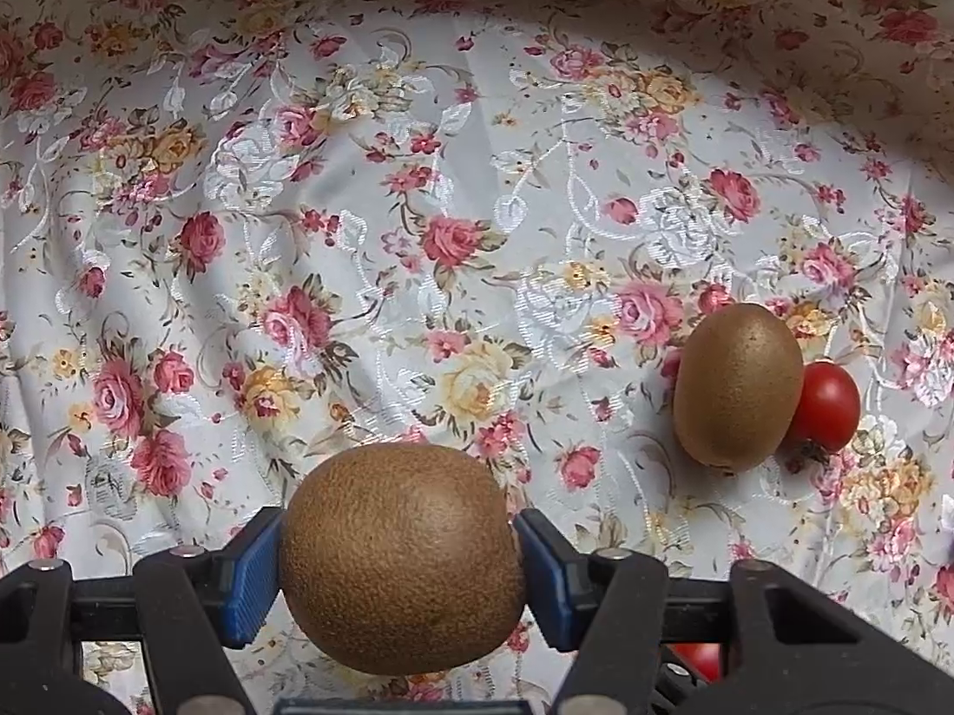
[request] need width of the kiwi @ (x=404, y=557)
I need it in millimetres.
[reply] 49 millimetres.
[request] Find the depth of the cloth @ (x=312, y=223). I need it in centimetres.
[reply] 25 centimetres.
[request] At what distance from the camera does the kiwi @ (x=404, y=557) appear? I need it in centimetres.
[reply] 12 centimetres.
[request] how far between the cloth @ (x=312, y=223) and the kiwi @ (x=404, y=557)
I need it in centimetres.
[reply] 17 centimetres.
